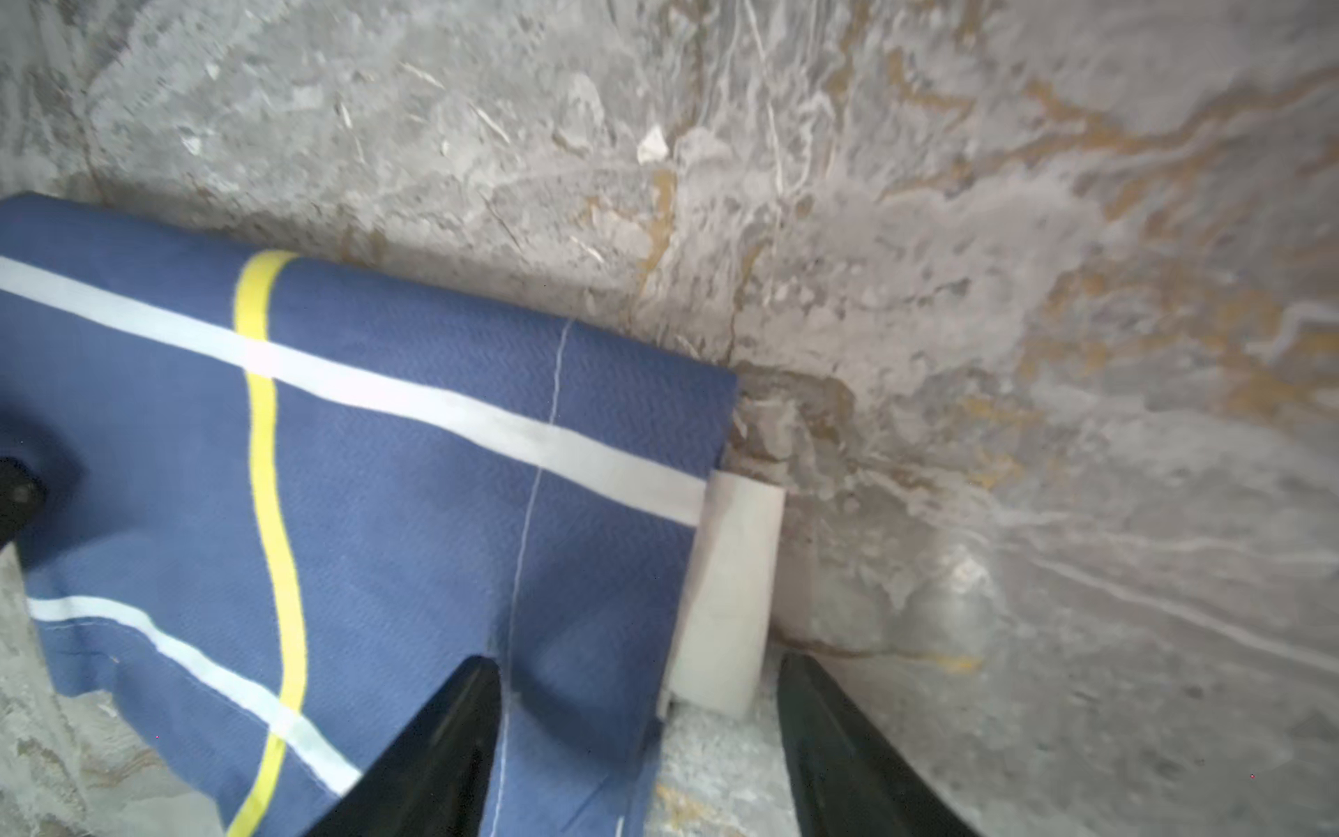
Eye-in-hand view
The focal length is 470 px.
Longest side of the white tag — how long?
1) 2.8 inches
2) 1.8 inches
2
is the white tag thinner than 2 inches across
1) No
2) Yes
2
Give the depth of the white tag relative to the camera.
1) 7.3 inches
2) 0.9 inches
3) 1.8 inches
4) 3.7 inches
4
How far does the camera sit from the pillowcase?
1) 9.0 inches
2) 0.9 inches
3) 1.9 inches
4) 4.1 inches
4
